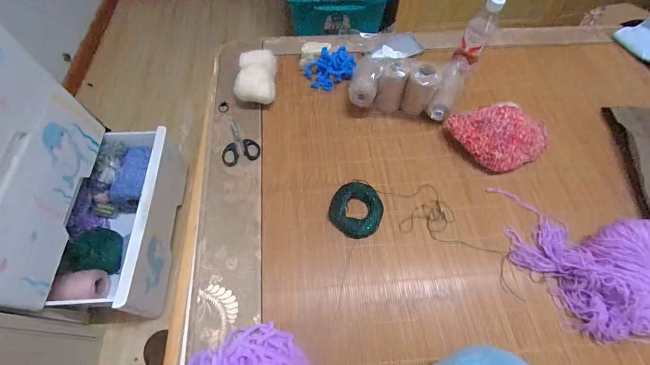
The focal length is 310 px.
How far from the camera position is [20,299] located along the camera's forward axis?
2.339ft

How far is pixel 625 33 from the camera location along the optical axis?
2.735ft

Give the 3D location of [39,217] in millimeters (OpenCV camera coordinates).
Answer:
(-717, 89, 780)

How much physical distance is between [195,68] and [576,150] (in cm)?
153.4

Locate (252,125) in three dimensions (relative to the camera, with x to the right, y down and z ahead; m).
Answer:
(-0.161, -0.128, 0.688)

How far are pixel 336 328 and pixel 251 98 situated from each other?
1.607 ft

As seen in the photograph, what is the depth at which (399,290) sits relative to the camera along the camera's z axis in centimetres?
52.0

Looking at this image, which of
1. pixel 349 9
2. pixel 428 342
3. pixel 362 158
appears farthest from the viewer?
pixel 349 9

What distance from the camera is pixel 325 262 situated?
1.783ft

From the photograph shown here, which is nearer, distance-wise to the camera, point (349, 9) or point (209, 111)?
point (209, 111)

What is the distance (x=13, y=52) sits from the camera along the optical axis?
0.754 metres

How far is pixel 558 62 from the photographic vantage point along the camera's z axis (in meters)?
0.775

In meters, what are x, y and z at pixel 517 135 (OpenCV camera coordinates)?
(0.365, -0.088, 0.586)

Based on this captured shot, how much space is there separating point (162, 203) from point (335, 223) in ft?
2.294

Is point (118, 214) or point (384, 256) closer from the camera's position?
point (384, 256)

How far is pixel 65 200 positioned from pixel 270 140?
64.9 cm

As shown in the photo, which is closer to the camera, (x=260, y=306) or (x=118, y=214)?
(x=260, y=306)

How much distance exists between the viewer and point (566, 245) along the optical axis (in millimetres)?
525

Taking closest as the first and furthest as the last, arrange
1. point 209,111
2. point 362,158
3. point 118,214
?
point 362,158, point 209,111, point 118,214

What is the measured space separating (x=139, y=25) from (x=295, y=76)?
5.035ft

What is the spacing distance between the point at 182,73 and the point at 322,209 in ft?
4.330

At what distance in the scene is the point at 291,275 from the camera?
1.748ft

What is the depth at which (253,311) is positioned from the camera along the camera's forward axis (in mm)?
502
